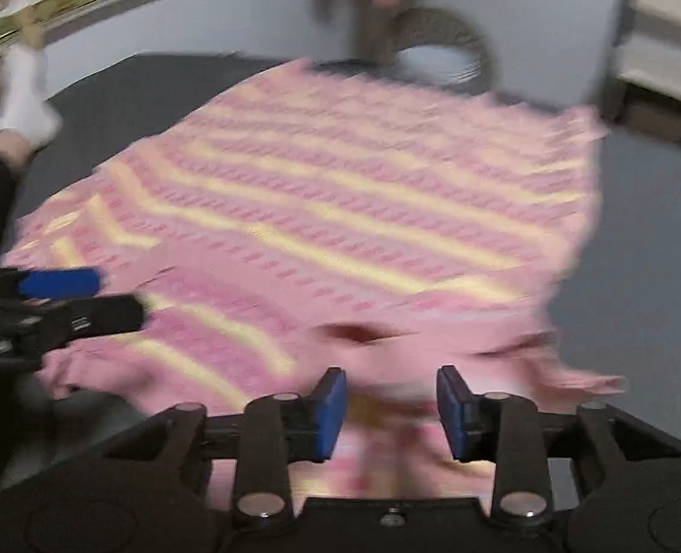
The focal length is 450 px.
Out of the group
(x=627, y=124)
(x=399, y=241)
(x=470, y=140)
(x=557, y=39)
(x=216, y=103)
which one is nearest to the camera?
(x=399, y=241)

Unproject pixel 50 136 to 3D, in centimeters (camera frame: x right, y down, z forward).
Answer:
(-47.6, -21.9, 57.4)

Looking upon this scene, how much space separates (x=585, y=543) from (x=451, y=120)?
525mm

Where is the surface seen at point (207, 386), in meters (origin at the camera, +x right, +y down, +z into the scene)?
(-0.089, 0.072, 0.276)

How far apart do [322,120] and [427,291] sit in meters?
0.304

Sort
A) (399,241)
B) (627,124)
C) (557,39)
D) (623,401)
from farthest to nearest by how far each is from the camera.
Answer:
(557,39)
(627,124)
(399,241)
(623,401)

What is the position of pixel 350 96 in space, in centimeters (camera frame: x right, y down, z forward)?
(0.9, -24.7, 57.4)

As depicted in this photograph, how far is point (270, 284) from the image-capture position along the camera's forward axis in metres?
0.334

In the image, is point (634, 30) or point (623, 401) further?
point (634, 30)

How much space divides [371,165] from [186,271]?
0.692ft

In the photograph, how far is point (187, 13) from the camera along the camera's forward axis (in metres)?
0.949

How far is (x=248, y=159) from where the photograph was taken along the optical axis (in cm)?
46.7

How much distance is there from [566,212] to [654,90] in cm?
94.3

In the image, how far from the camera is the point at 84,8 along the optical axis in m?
0.711

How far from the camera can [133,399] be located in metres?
0.266

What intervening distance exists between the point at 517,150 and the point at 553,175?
0.062m

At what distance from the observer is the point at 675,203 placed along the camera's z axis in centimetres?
38.7

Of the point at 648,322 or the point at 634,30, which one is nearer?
the point at 648,322

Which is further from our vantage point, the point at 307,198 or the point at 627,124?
the point at 627,124

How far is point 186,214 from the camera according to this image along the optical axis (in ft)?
1.318

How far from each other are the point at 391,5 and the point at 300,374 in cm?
143.1

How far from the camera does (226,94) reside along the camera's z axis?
0.605 meters

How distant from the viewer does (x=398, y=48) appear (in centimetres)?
165.6
